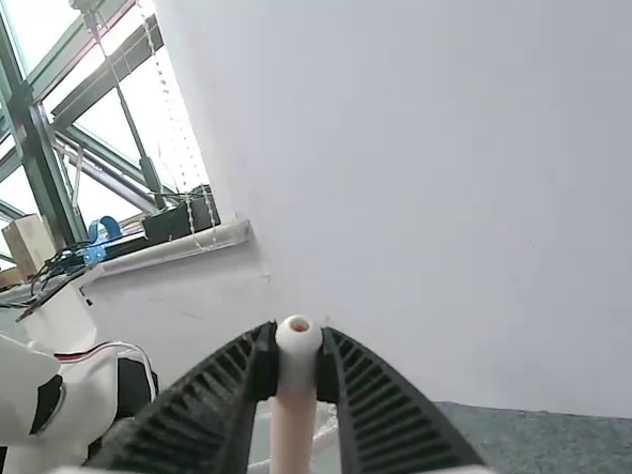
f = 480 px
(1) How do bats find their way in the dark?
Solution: Many bats use echolocation, making calls and listening for the echoes.
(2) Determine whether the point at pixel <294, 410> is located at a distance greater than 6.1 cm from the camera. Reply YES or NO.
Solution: YES.
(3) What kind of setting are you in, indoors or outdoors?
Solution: Indoors, in a room
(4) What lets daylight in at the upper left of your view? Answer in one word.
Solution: Window
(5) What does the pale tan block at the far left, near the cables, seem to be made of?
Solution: Wood
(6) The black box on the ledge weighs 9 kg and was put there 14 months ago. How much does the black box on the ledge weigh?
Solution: 9 kg
